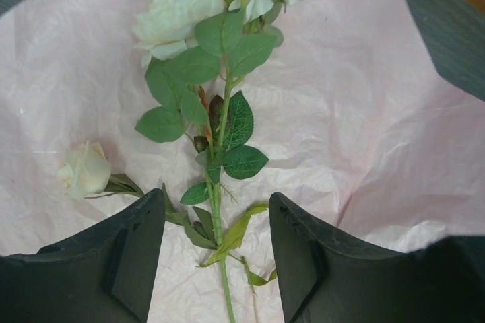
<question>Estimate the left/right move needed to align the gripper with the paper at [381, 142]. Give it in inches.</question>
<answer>right by 6.6 in</answer>
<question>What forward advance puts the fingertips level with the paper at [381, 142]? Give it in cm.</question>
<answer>approx. 12.4 cm</answer>
